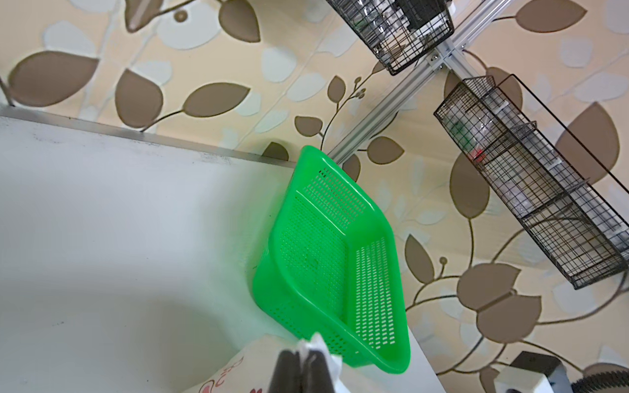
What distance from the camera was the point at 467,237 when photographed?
0.75 m

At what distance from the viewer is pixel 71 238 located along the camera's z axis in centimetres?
33.1

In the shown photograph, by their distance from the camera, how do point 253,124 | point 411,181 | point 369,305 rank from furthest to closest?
point 411,181, point 253,124, point 369,305

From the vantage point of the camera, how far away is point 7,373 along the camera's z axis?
0.25 metres

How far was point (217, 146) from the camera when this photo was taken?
627 mm

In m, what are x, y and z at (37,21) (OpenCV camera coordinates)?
(-0.289, -0.171, 0.325)

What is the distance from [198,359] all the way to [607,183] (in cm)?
72.5

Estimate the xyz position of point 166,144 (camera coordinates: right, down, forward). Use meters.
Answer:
(-0.243, -0.081, 0.528)

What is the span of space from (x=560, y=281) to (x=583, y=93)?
1.112 ft

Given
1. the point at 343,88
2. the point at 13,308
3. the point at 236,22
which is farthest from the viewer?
the point at 343,88

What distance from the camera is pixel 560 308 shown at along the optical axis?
0.65 metres

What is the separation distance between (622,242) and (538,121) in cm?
24.4

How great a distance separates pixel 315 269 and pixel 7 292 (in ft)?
1.39

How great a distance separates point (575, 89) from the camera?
0.65 metres

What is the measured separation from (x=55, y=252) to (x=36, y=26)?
223 mm

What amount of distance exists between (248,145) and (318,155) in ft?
0.48

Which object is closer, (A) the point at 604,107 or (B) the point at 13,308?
(B) the point at 13,308

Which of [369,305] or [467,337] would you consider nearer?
[369,305]

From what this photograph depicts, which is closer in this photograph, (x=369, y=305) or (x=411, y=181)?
(x=369, y=305)

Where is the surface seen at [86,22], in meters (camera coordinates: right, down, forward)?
(-0.254, -0.182, 0.349)

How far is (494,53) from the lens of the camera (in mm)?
720

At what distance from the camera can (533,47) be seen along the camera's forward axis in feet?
2.24

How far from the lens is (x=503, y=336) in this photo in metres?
0.70
